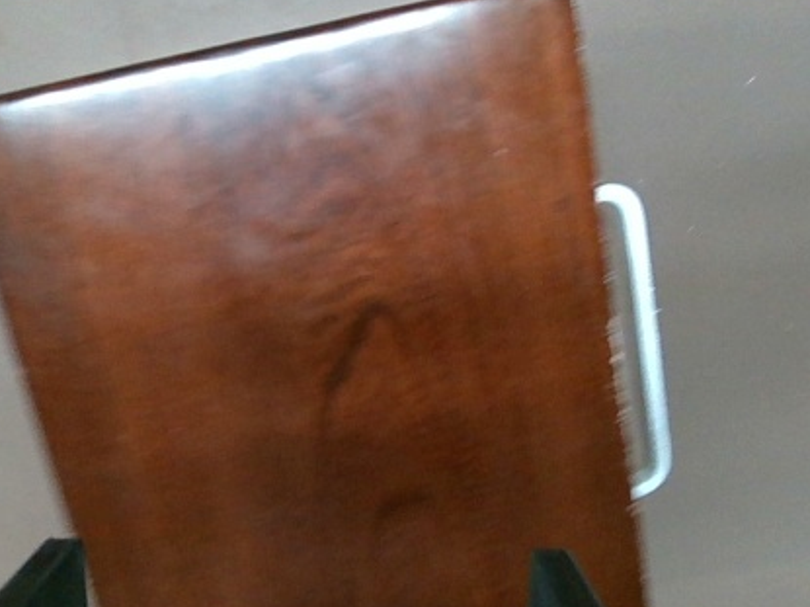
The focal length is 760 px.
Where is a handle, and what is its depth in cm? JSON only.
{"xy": [656, 424], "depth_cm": 55.1}
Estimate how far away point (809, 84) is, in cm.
49.4
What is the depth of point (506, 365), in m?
0.329
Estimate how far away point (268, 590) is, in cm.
35.5
